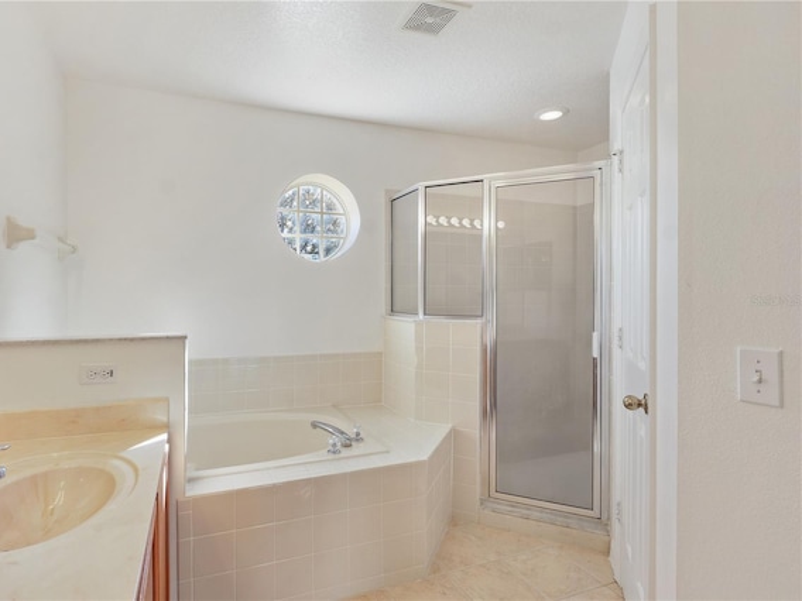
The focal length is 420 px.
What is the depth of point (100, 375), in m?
1.43
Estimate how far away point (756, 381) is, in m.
0.90
